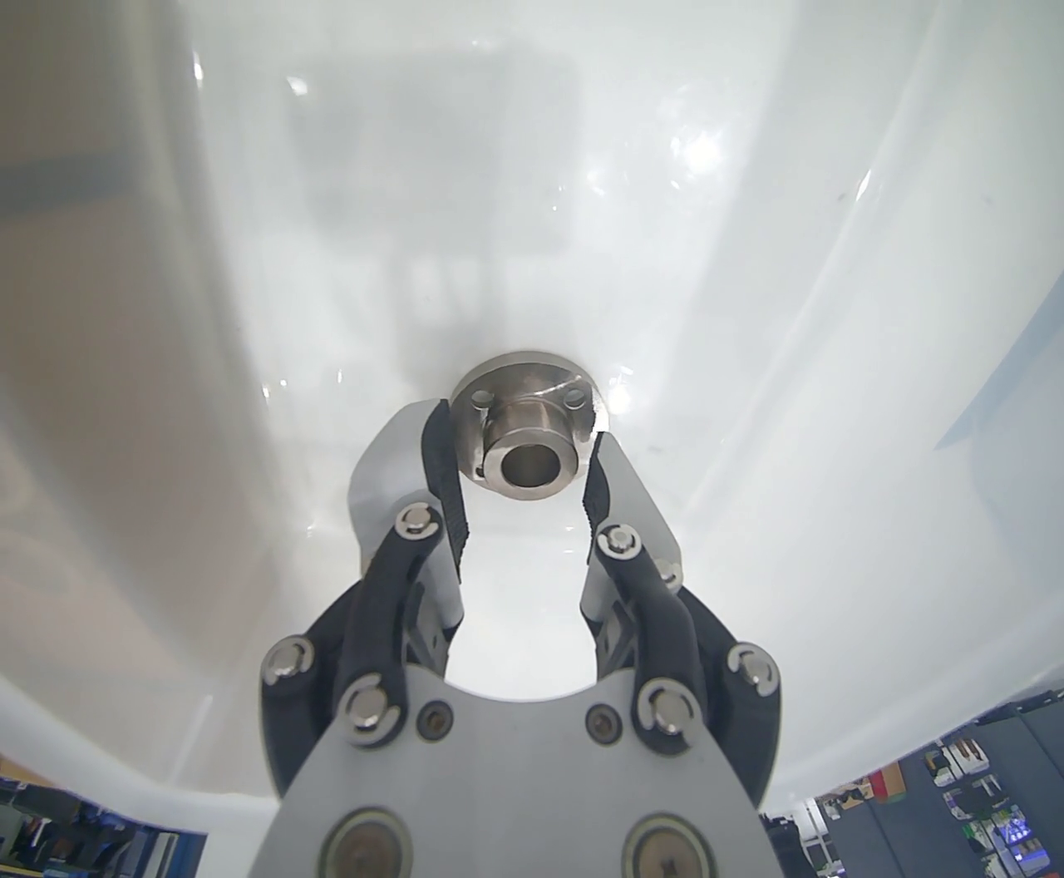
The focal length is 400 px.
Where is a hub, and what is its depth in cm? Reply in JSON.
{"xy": [524, 433], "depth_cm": 12.4}
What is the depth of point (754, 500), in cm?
17.9
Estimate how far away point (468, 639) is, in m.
0.234
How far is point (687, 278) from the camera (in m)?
0.117
